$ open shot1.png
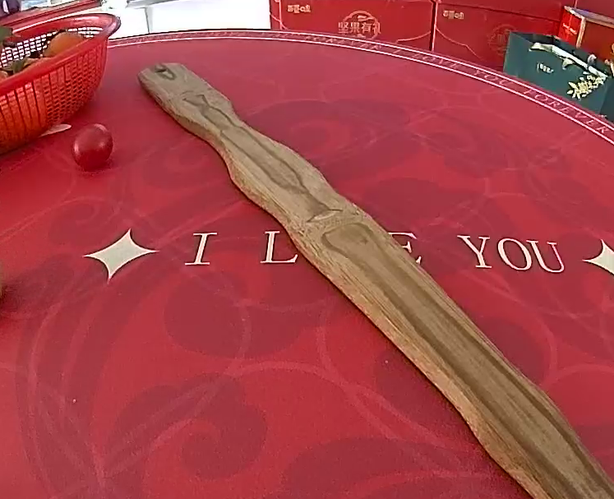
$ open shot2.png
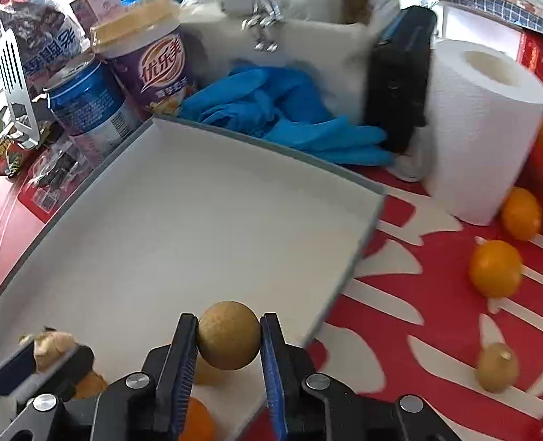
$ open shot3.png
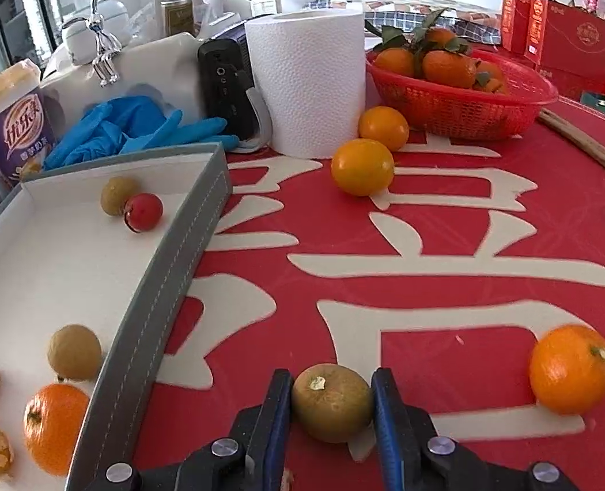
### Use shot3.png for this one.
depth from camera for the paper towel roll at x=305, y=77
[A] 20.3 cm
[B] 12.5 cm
A

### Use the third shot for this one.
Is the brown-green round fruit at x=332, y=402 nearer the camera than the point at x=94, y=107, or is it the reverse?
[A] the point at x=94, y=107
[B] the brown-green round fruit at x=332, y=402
B

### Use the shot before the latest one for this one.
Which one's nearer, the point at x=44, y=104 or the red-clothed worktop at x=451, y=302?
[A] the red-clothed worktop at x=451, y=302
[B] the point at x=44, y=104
A

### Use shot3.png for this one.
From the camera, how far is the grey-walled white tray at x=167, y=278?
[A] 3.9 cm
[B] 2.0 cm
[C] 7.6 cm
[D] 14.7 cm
D

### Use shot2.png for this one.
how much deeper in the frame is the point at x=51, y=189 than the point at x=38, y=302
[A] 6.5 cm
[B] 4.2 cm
A

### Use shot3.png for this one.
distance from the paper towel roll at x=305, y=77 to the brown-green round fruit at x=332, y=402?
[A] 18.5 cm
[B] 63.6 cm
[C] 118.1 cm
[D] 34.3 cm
A

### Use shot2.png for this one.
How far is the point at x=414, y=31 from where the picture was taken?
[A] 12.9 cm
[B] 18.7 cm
B

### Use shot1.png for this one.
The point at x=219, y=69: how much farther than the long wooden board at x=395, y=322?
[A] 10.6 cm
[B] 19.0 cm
B

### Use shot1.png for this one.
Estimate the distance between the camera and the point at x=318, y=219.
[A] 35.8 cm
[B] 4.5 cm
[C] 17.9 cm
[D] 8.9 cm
C

